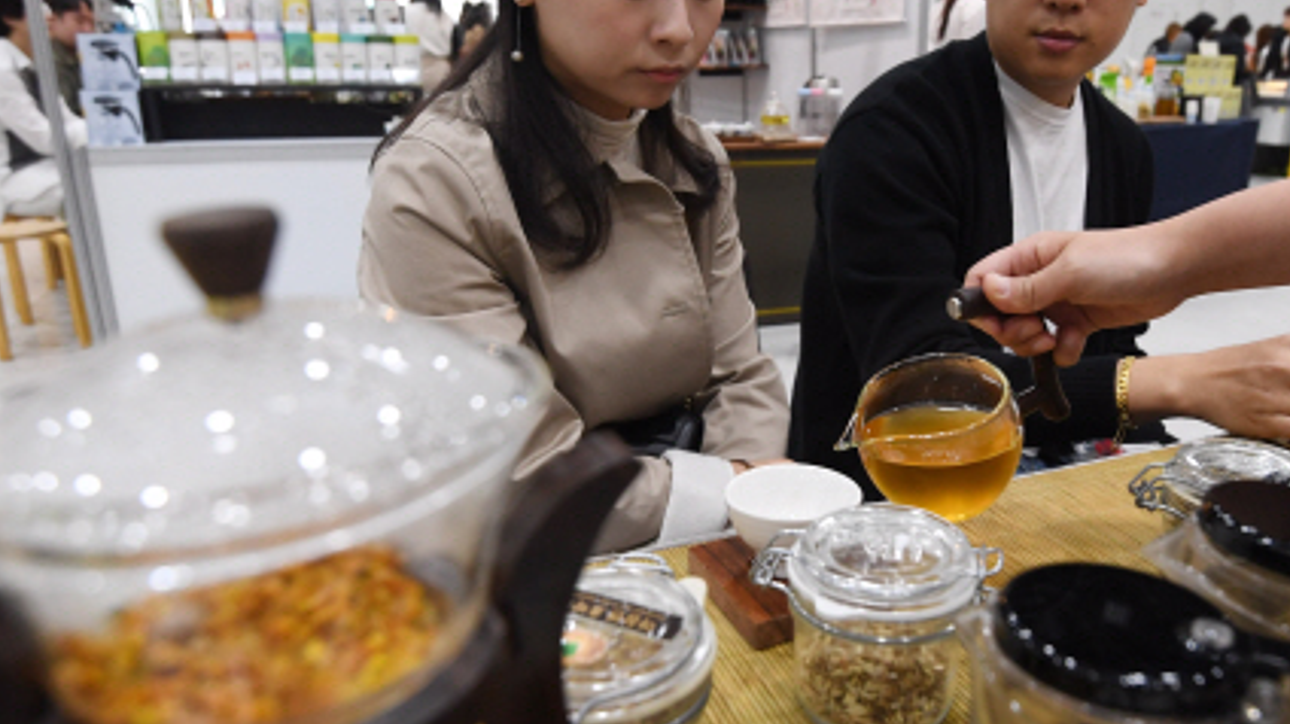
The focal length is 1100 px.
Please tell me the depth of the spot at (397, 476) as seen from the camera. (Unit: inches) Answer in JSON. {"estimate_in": 12.2}
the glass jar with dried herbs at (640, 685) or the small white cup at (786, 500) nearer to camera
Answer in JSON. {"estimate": "glass jar with dried herbs"}
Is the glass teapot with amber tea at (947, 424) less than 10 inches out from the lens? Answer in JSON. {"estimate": false}
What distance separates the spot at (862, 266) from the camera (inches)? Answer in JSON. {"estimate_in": 39.3}
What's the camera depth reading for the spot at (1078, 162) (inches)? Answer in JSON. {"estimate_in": 44.4}
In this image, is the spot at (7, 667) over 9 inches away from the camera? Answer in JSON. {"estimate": true}
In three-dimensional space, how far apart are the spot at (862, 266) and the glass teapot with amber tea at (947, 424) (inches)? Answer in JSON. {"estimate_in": 14.1}
